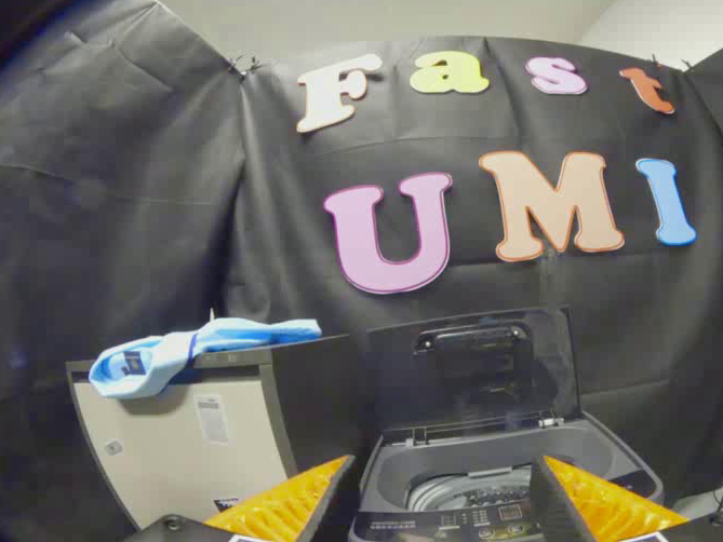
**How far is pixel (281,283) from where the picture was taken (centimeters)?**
84.6 centimeters

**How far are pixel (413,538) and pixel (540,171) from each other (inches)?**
32.1 inches

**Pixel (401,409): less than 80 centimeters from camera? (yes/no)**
yes

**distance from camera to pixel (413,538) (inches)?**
9.6 inches

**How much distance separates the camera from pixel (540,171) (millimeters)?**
706 millimeters

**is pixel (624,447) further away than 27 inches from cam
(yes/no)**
no

